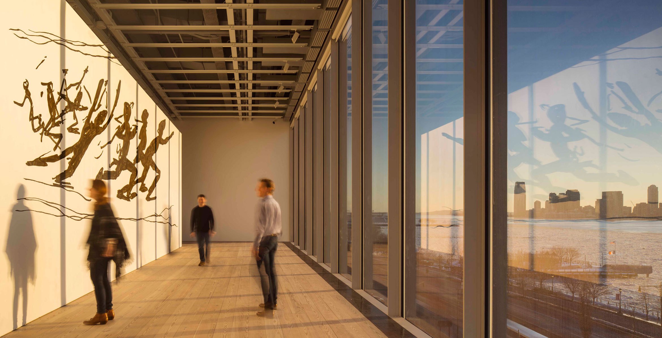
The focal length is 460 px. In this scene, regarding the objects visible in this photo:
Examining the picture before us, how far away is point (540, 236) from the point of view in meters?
2.47

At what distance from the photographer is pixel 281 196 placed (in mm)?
18078

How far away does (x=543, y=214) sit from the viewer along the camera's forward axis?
8.05ft

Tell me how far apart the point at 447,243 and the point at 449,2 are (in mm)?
2016

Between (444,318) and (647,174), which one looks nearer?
(647,174)

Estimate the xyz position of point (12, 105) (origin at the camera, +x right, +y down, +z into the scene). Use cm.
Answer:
(-321, -64, 462)

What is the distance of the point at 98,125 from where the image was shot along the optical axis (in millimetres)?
7016

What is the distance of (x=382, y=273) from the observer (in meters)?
5.88

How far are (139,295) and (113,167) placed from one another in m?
2.40

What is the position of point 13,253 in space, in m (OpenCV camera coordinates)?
(-3.20, 0.85, 4.62)

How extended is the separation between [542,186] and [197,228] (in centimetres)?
884

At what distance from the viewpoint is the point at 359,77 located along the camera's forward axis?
6.96 meters

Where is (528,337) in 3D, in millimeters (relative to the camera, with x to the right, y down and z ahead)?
(1079, 922, 2504)

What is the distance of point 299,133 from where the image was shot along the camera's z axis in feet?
51.3

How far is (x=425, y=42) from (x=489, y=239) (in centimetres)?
217

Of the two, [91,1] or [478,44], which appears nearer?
[478,44]

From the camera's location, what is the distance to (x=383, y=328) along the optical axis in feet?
15.4

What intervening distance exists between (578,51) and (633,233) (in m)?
0.89

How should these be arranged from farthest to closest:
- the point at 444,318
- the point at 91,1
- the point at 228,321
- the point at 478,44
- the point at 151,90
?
1. the point at 151,90
2. the point at 91,1
3. the point at 228,321
4. the point at 444,318
5. the point at 478,44

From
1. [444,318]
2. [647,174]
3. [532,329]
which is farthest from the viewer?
[444,318]

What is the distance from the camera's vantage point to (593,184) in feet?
6.93

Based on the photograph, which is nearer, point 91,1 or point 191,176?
point 91,1

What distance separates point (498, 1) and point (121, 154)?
7.29m
